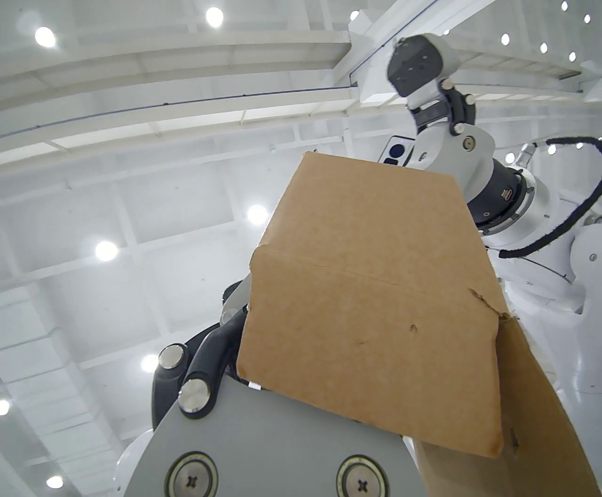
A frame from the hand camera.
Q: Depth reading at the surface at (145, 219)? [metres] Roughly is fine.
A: 3.4 m
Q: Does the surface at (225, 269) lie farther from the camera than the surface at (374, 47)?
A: yes
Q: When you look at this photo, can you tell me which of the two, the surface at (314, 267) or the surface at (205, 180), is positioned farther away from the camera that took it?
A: the surface at (205, 180)
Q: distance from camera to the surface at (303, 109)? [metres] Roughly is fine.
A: 3.3 m
